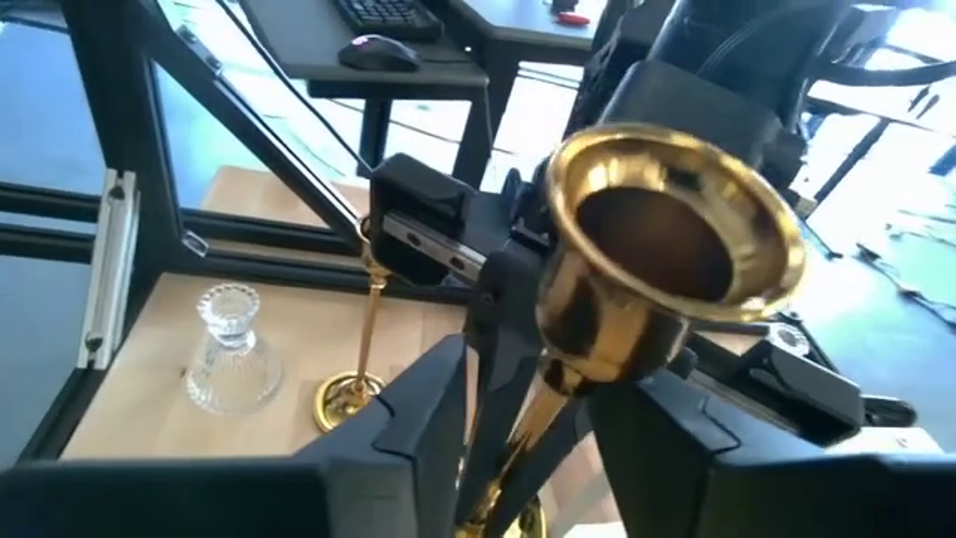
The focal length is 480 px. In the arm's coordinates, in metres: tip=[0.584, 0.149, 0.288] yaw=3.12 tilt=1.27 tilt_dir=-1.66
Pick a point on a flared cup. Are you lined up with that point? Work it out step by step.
Flared cup: pixel (674, 224)
Going straight down, the gripper lands at: (533, 351)
Error right in the picture ≈ 0.011 m
Error up in the picture ≈ -0.008 m (measured in the arm's xy plane; from this camera angle, the point appears above the landing spot)
Picture right, in the arm's axes = (cos(yaw), sin(yaw)) = (cos(3.12), sin(3.12)) = (-1.000, 0.022)
Picture up, in the arm's axes = (-sin(yaw), cos(yaw)) = (-0.022, -1.000)
Move = error right × picture right + error up × picture up = 0.011 × (-1.000, 0.022) + (-0.008) × (-0.022, -1.000) = (-0.011, 0.008) m
New position = tip + move = (0.584, 0.149) + (-0.011, 0.008) = (0.573, 0.157) m
Distance to move = √((-0.011)² + 0.008²) = 0.014 m
Lined up (within 0.02 m)? 0.014 < 0.02, so yes
